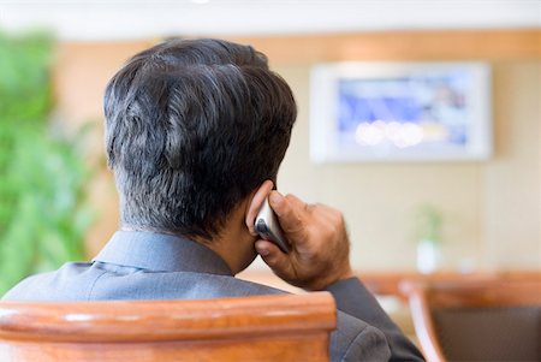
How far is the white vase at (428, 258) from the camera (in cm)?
710.5
